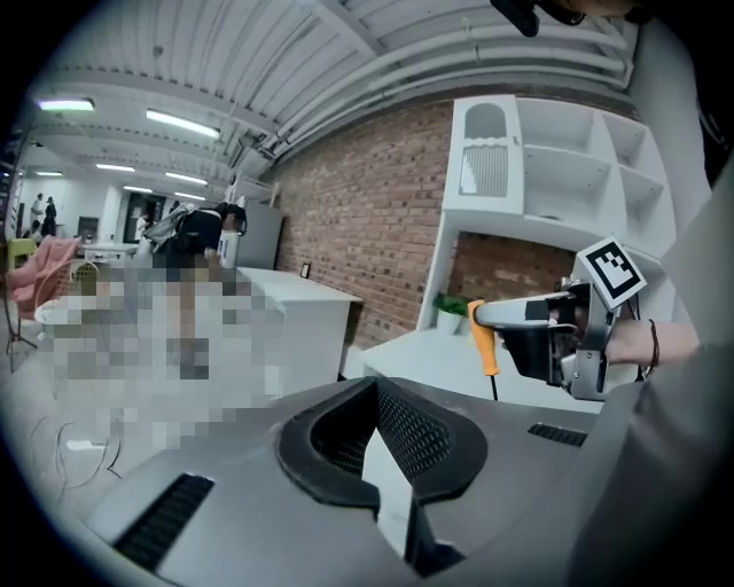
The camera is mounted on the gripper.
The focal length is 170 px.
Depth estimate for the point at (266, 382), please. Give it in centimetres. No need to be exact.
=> 106 cm
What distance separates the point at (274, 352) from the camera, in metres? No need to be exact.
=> 1.11 m
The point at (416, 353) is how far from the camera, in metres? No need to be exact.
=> 0.49 m
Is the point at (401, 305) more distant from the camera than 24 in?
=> yes
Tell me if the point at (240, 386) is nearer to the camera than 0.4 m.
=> no
